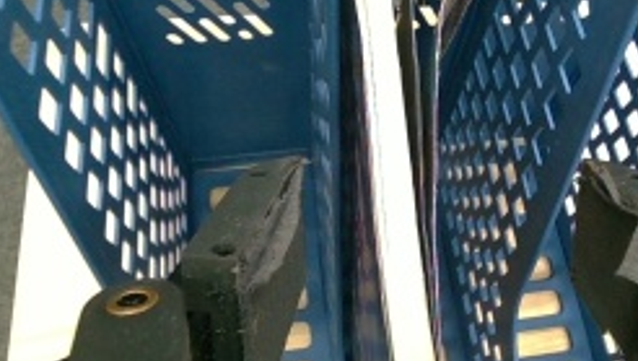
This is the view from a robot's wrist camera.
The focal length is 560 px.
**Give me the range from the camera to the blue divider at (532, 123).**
Approximately 21.7 centimeters

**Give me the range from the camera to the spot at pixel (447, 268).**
Approximately 36.8 centimeters

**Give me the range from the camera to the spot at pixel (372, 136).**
Approximately 10.6 centimeters

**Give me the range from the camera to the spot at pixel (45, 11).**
Approximately 17.9 centimeters

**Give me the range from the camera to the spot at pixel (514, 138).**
Approximately 23.9 centimeters

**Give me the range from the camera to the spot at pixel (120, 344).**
Approximately 6.5 centimeters

